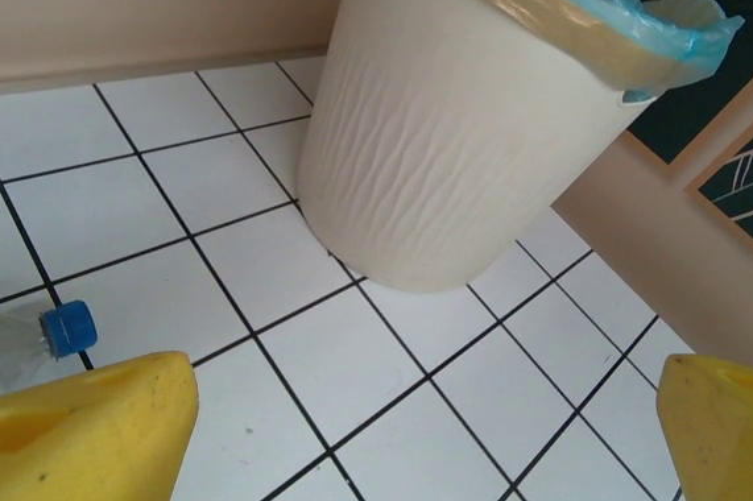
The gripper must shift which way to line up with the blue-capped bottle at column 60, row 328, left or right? The answer is left.
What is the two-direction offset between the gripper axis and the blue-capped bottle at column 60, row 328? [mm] Move 212 mm left and 135 mm down.
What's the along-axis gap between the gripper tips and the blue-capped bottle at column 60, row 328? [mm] That'd be 164 mm.
